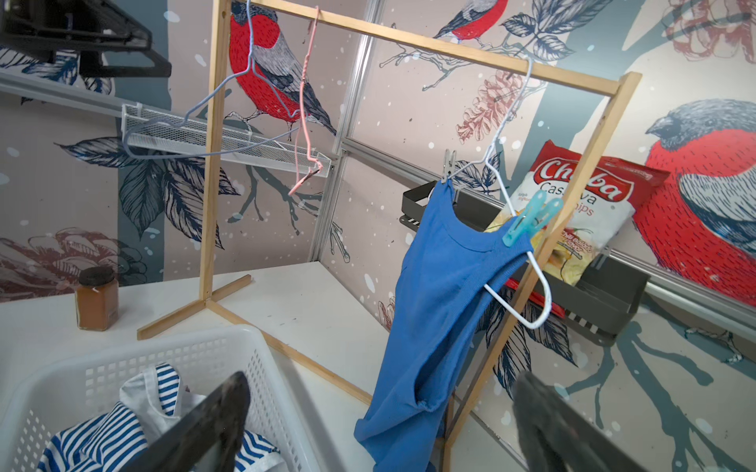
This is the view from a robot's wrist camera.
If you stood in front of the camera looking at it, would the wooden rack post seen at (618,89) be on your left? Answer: Yes.
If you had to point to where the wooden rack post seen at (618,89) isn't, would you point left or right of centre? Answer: Left.
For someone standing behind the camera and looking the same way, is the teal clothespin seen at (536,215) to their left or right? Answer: Right.
